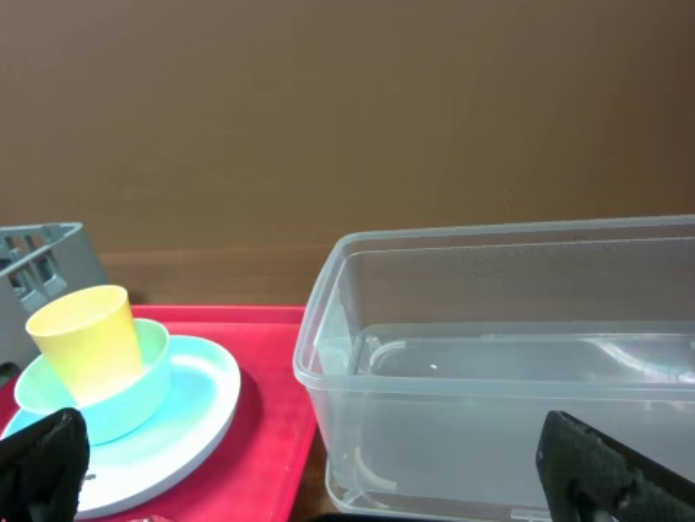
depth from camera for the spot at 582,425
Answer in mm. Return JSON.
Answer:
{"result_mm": 87}
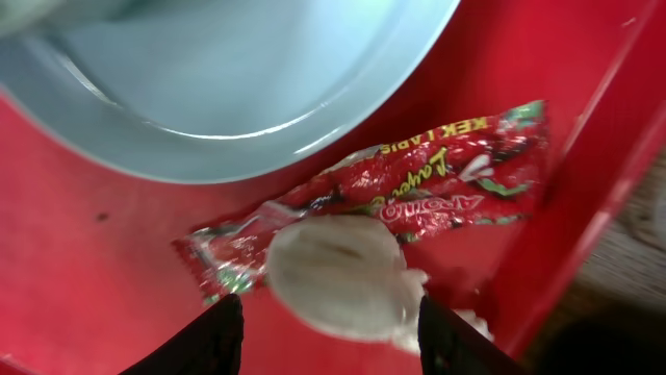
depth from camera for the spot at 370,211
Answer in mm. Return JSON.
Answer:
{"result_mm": 122}
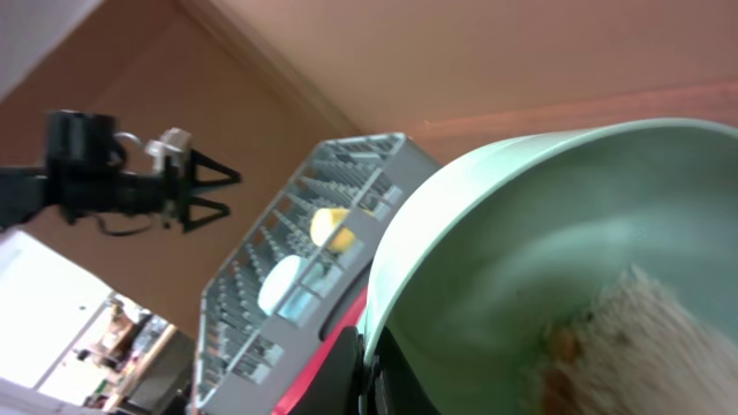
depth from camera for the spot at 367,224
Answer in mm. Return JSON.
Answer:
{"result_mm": 531}
